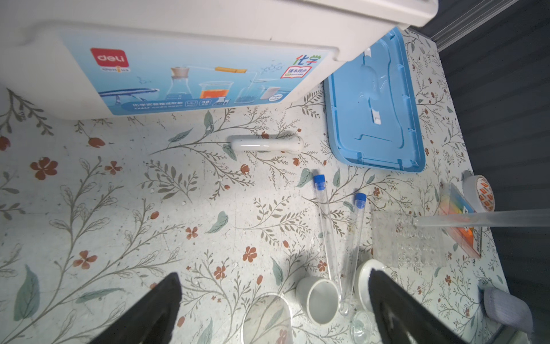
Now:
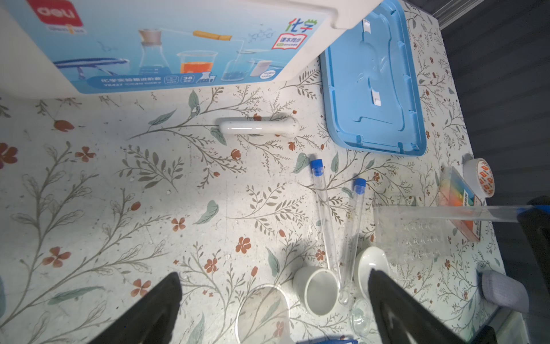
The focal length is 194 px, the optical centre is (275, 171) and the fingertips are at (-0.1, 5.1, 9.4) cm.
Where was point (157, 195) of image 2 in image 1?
[174, 205]
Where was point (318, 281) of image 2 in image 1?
[320, 291]
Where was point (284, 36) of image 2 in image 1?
[292, 68]
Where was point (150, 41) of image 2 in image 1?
[179, 76]
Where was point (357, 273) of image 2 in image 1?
[358, 285]
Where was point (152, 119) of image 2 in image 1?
[172, 136]
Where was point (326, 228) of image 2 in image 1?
[327, 240]
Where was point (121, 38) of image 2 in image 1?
[156, 74]
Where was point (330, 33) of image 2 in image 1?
[332, 65]
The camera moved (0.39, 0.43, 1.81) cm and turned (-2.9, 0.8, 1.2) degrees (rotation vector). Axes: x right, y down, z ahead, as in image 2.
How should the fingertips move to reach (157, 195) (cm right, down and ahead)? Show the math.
In image 1: (174, 205)
Lens distortion: small
Corrected for the turn = (174, 205) rotated by (2.9, -0.8, -1.2) degrees = (172, 197)
Parallax in x = 172 − 157 = 15 px
Pixels from centre = 172 − 275 = -103 px
Depth = (focal length × move right − pixels from centre × move ahead) ÷ parallax = (194 × 0.39 − (-103) × 1.81) ÷ 15 = (75.66 − (-186.43)) ÷ 15 = 262.09 ÷ 15 = 17.5 cm
Right of the camera ≈ -10.6 cm
Down from the camera ≈ 2.0 cm
Offset = (right, down, depth) − fingertips = (-10.6, 2.0, 17.5) − (-0.1, 5.1, 9.4) = (-10.5, -3.1, 8.1) cm
Between the fingers? no
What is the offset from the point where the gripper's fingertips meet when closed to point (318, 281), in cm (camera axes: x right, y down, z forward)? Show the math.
In image 1: (320, 291)
Lens distortion: small
Corrected for the turn = (320, 291) rotated by (2.9, -0.8, -1.2) degrees = (318, 277)
Parallax in y = 277 − 281 = -4 px, too small to triangulate
Estimated depth ≈ 22.2 cm
Right of the camera ≈ 4.9 cm
Down from the camera ≈ 11.7 cm
Offset = (right, down, depth) − fingertips = (4.9, 11.7, 22.2) − (-0.1, 5.1, 9.4) = (5.0, 6.6, 12.8) cm
Between the fingers? no
